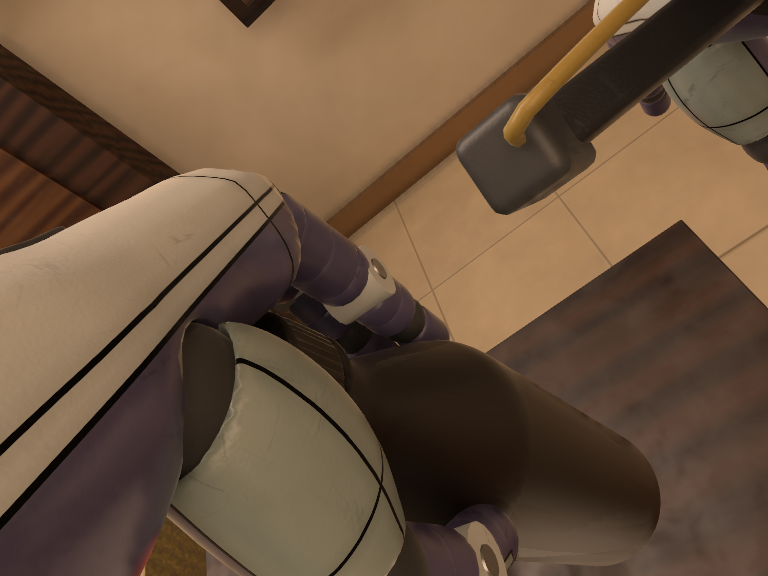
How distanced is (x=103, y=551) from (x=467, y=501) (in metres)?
0.106

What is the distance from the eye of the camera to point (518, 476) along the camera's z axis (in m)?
0.159

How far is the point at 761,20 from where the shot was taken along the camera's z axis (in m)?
0.158

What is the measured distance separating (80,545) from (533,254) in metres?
1.509

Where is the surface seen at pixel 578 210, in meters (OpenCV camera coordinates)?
(0.464, -0.185, 1.492)

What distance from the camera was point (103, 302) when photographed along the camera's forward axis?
0.071 metres

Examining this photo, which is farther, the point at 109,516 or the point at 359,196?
the point at 359,196

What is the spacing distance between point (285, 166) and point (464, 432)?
5.751 feet

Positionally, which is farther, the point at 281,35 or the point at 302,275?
the point at 281,35

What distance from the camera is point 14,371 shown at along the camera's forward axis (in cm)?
6.0

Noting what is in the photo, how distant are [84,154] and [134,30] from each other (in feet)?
1.058

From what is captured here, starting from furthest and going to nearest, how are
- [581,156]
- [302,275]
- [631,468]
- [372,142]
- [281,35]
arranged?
1. [372,142]
2. [281,35]
3. [631,468]
4. [302,275]
5. [581,156]

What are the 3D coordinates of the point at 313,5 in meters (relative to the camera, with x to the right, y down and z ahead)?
(-0.175, -0.700, 1.551)

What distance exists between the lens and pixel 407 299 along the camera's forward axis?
175 millimetres

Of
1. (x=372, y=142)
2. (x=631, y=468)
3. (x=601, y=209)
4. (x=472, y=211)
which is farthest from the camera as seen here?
(x=372, y=142)

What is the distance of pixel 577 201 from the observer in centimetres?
150.7

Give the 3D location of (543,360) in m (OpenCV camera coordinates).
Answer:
(0.163, 0.074, 0.639)

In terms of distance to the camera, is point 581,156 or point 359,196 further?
point 359,196

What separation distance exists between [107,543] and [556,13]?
1887mm

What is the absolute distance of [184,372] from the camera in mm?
79

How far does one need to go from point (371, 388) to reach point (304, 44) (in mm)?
1618

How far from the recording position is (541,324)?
0.662m

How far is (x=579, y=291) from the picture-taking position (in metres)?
0.652
